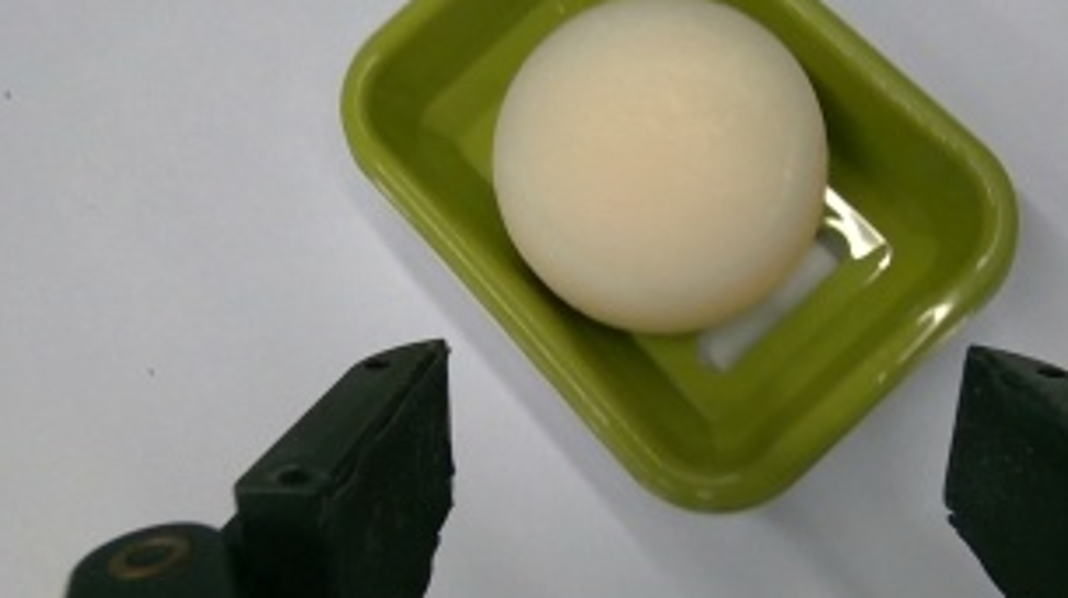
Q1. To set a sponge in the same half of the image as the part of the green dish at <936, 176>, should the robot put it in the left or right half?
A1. Right

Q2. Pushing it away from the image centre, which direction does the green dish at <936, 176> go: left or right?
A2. Right

